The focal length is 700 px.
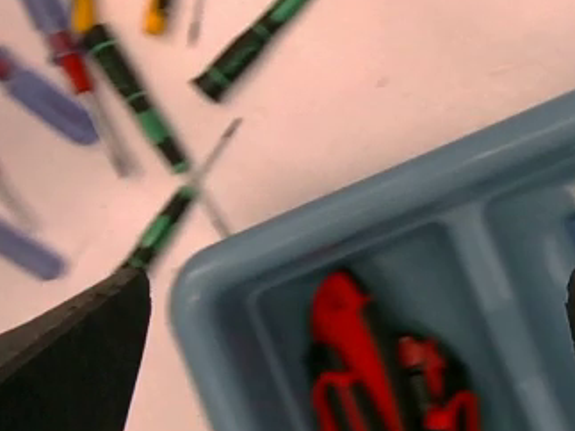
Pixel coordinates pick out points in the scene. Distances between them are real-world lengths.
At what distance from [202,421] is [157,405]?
28 mm

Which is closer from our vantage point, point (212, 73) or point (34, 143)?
point (212, 73)

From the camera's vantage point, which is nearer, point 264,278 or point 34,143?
point 264,278

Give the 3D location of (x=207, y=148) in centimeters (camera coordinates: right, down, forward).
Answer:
(-4.5, -3.9, 40.6)

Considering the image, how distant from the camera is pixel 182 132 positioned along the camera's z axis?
16.10 inches

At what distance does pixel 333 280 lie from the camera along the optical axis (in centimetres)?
34.8

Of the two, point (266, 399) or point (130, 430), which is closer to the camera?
point (266, 399)

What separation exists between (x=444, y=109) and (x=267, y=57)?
104 millimetres

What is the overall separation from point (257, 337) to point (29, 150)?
193 mm

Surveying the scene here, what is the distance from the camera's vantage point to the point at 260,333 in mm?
344

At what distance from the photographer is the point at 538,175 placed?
0.312 m

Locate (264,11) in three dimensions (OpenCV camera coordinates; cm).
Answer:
(-1.3, -11.6, 39.5)

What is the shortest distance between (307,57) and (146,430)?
23.1 centimetres

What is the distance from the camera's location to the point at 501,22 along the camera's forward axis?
363mm

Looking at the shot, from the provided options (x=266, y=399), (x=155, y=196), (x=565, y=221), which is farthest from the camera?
(x=155, y=196)

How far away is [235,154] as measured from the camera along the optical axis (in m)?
0.401

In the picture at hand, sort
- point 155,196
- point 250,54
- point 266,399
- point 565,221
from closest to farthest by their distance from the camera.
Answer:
1. point 266,399
2. point 565,221
3. point 250,54
4. point 155,196

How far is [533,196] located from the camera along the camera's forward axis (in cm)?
34.4

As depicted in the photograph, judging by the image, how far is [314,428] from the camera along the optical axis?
1.138ft

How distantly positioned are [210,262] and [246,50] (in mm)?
136

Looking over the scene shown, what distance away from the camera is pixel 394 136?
0.379 m

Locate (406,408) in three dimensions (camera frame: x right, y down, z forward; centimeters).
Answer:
(5.8, 9.4, 34.1)

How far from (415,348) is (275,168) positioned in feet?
0.412
